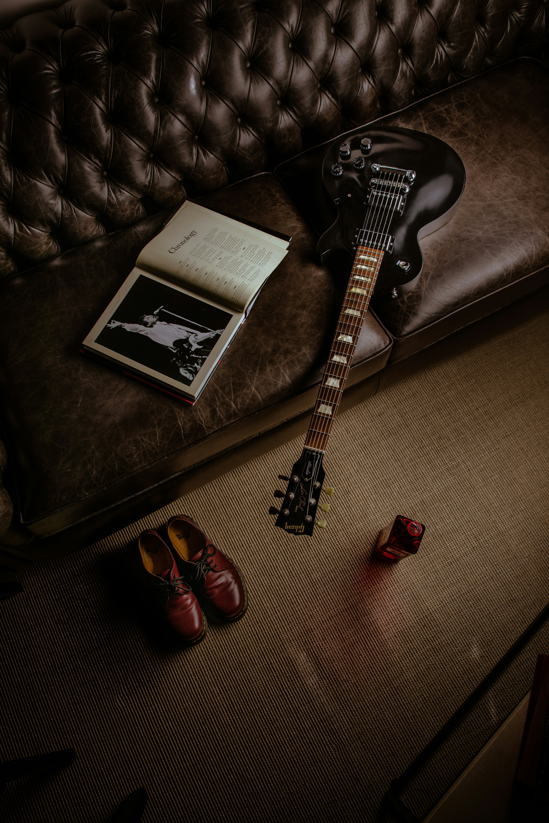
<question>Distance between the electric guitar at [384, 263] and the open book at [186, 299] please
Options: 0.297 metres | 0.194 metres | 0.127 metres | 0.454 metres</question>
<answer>0.454 metres</answer>
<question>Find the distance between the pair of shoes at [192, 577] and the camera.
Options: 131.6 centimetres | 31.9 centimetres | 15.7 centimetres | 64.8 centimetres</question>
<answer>131.6 centimetres</answer>
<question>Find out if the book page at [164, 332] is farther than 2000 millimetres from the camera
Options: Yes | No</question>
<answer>No</answer>
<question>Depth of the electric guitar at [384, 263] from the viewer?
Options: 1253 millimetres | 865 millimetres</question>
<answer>1253 millimetres</answer>
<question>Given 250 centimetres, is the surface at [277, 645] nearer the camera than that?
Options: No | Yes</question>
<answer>Yes</answer>
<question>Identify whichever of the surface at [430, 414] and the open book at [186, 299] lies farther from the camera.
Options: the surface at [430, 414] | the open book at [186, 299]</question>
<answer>the surface at [430, 414]</answer>
